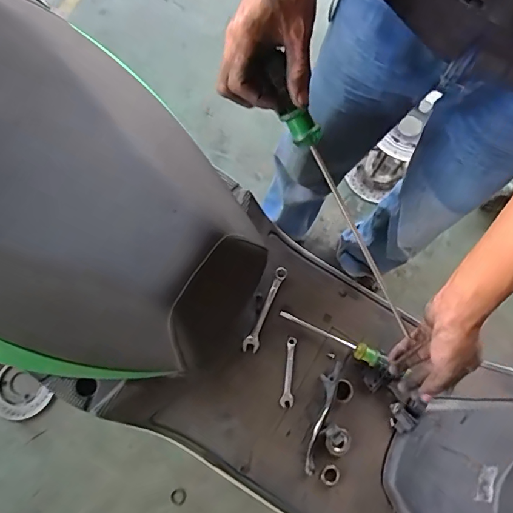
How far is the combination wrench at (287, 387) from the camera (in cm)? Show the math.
Edges: (294, 337), (285, 409)
Real size across the line of sight: about 12.9 cm
Size in the image = sqrt((294 - 285)^2 + (409 - 337)^2) = 73 px
Focal length: about 450 px
Distance from the camera = focal length * real size / size in the image = 450 * 12.9 / 73 = 79.5 cm
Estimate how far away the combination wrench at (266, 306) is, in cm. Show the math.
Edges: (280, 266), (248, 349)
Real size across the line of sight: about 16.2 cm
Size in the image = sqrt((280 - 248)^2 + (349 - 266)^2) = 89 px
Distance from the camera = focal length * real size / size in the image = 450 * 16.2 / 89 = 81.9 cm
